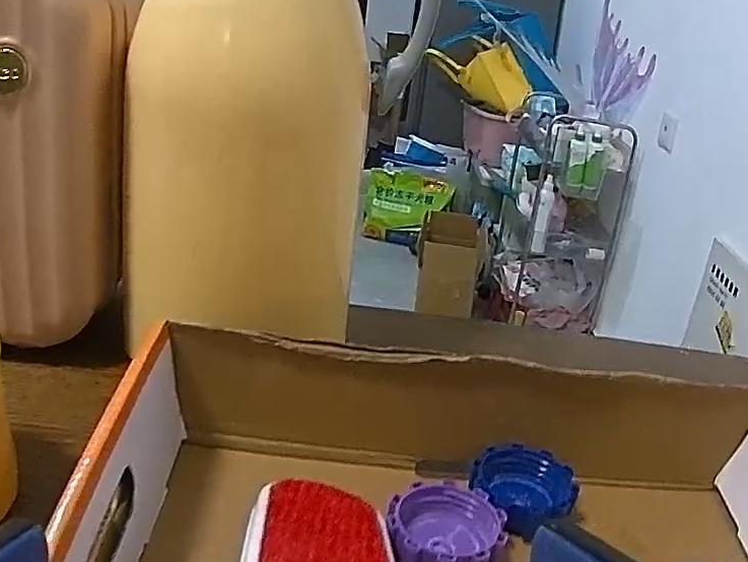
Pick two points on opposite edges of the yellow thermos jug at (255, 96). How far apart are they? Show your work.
Actual size ≈ 13.0 cm
Opposite edges: (126, 76), (367, 114)
Size in pixels = √((367 - 126)² + (114 - 76)²) = 244 px
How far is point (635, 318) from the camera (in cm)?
173.9
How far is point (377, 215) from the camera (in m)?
2.678
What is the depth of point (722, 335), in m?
1.253
